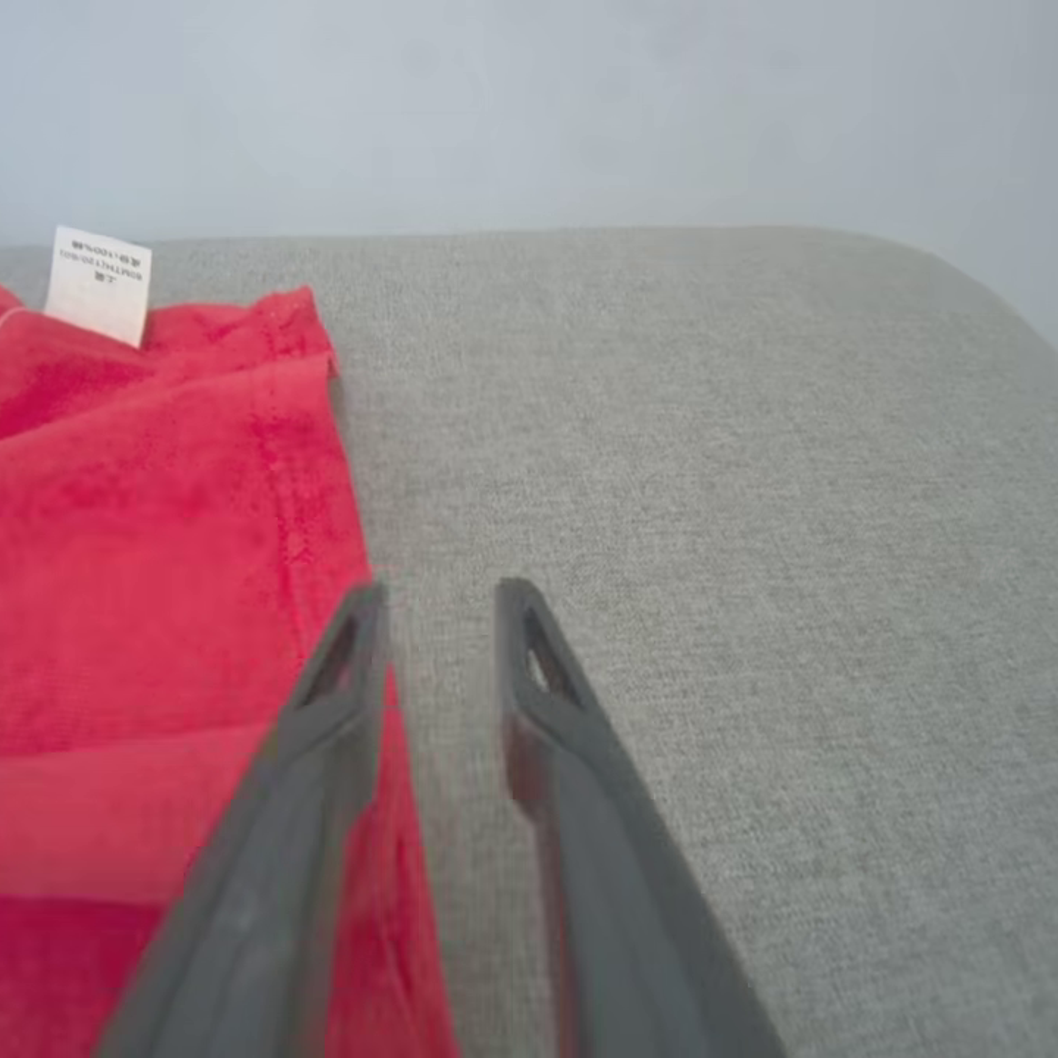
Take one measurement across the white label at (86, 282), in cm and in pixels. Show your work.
True size ≈ 2.9 cm
Edge pixels: (50, 273), (147, 298)
Size in the image = sqrt((147 - 50)^2 + (298 - 273)^2) = 100 px
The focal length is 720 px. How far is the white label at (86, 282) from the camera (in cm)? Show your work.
Depth = focal length * true size / size in the image = 720 * 2.9 / 100 = 20.9 cm
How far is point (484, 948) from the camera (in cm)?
11.9
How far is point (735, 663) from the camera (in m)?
0.157
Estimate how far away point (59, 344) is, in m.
0.190
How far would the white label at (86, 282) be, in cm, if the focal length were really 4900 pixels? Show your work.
Depth = focal length * true size / size in the image = 4900 * 2.9 / 100 = 142.1 cm
